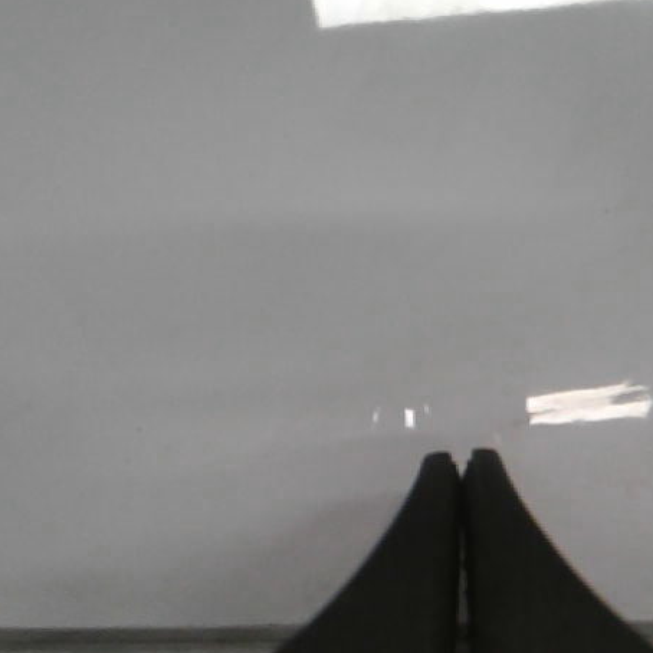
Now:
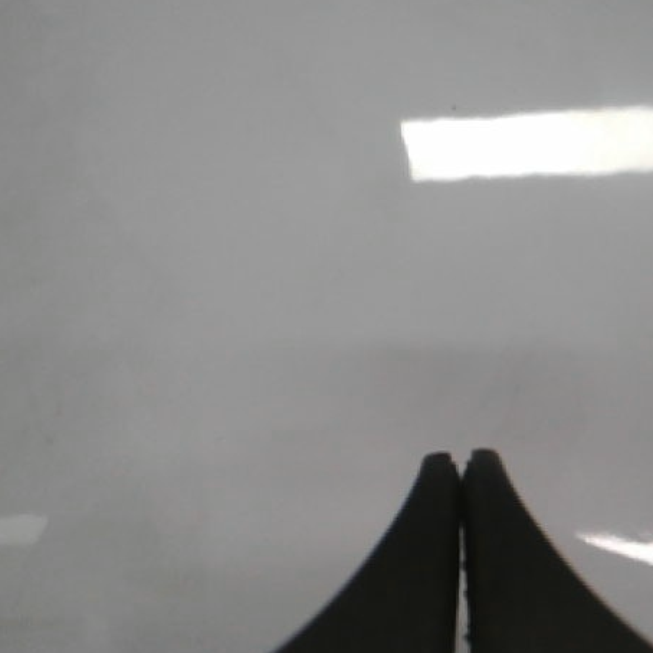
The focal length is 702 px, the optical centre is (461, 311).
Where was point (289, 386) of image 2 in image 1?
[85, 49]
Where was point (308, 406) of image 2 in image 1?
[113, 74]
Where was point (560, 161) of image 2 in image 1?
out of view
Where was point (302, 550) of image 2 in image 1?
[125, 259]
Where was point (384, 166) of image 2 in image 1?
out of view
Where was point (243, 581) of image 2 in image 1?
[50, 304]
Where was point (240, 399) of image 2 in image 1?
[19, 71]
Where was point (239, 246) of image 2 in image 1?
out of view
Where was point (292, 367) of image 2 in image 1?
[86, 24]
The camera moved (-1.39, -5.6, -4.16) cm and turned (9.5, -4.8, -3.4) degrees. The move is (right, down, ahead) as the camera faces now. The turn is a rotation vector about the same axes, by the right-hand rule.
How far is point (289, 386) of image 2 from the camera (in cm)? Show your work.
Match in image 1: (85, 49)
Lens distortion: small
Corrected for the turn = (85, 49) rotated by (-9.5, 4.8, 3.4) degrees = (184, 164)
Shift in y = 164 - 386 = -222 px
Pixels from centre = 164 - 311 = -147 px
Depth = (focal length · move down - pixels from centre · move ahead) / shift = (702 · (-5.6) - (-147) · (-4.16)) / (-222) = (-3931.2 - 611.52) / (-222) = -4542.72 / (-222) = 20.5 cm
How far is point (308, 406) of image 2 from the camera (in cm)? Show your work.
Match in image 1: (113, 74)
Lens distortion: small
Corrected for the turn = (113, 74) rotated by (-9.5, 4.8, 3.4) degrees = (206, 187)
Shift in y = 187 - 406 = -219 px
Pixels from centre = 187 - 311 = -124 px
Depth = (focal length · move down - pixels from centre · move ahead) / shift = (702 · (-5.6) - (-124) · (-4.16)) / (-219) = (-3931.2 - 515.84) / (-219) = -4447.04 / (-219) = 20.3 cm
